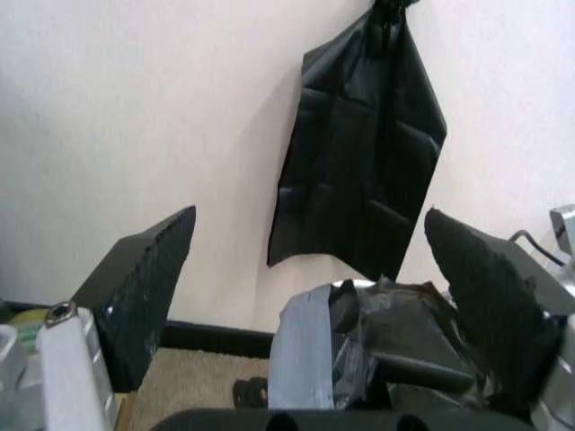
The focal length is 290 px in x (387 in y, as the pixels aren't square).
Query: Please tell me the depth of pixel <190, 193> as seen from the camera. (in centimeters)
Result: Depth: 51.9 cm.
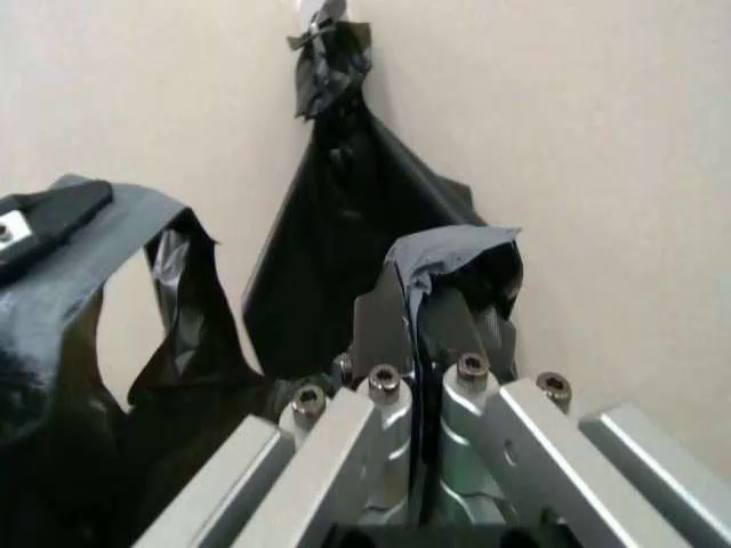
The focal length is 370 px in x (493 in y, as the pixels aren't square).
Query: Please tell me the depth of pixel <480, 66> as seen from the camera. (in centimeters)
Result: Depth: 33.4 cm.
